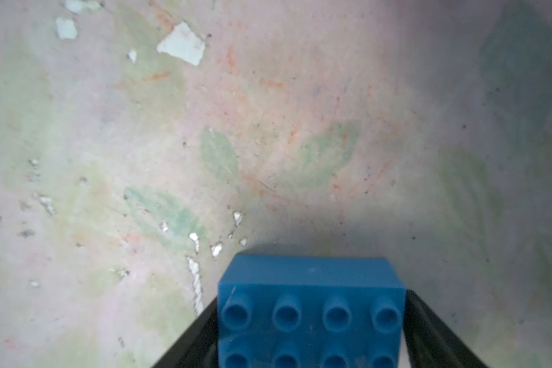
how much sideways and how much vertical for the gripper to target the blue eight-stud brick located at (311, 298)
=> Right 0.0 cm, up 1.8 cm
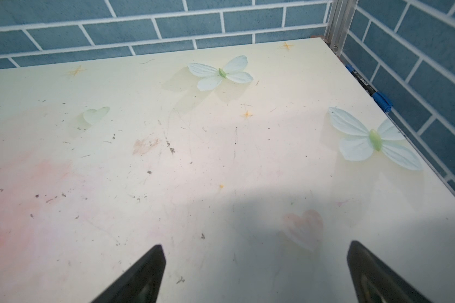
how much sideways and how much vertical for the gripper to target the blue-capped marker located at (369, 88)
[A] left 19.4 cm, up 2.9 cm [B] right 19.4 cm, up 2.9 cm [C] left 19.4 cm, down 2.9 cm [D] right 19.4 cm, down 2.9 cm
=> B
